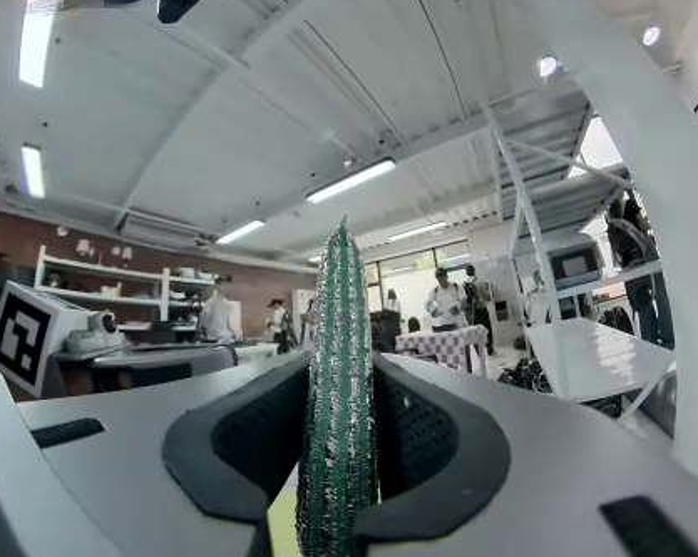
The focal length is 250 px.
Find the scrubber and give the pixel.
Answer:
(337, 407)

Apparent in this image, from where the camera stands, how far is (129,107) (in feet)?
5.056

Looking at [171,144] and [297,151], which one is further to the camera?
[297,151]

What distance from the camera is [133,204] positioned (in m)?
3.157

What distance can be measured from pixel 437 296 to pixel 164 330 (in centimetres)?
419.7

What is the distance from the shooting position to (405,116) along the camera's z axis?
2.244 meters

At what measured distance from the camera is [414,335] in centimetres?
286.6

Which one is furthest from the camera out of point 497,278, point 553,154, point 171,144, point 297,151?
point 497,278

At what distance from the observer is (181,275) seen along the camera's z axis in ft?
13.845

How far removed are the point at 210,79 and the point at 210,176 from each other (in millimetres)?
1609

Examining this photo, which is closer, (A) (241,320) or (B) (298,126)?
(B) (298,126)

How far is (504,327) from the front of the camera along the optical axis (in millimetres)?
4841

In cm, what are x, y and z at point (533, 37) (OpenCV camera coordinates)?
(158.6, -189.7, 123.6)

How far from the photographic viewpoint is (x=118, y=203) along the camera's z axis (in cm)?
305.7

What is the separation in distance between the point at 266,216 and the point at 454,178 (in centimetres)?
309.0

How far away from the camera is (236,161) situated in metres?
2.677

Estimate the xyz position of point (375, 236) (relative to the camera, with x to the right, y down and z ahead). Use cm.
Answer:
(58.3, -89.0, 537.2)

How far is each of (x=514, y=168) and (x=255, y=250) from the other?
552.2 centimetres
